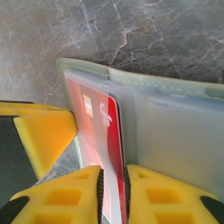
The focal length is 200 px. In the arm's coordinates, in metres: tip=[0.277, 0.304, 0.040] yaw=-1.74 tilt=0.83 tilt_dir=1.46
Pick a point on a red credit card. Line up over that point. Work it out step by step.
Red credit card: pixel (95, 130)
Going straight down, the gripper lands at: (125, 165)
Error right in the image ≈ -0.024 m
Error up in the image ≈ 0.006 m
Image right, in the arm's axes = (cos(yaw), sin(yaw)) = (cos(-1.74), sin(-1.74)) = (-0.168, -0.986)
Image up, in the arm's axes = (-sin(yaw), cos(yaw)) = (0.986, -0.168)
Move = error right · image right + error up · image up = -0.024 · (-0.168, -0.986) + 0.006 · (0.986, -0.168) = (0.010, 0.023) m
Goal = tip + move = (0.277, 0.304) + (0.010, 0.023) = (0.287, 0.327) m
Distance to move = √(0.010² + 0.023²) = 0.025 m
Lined up to begin with (within 0.02 m)? 0.025 ≥ 0.02, so no
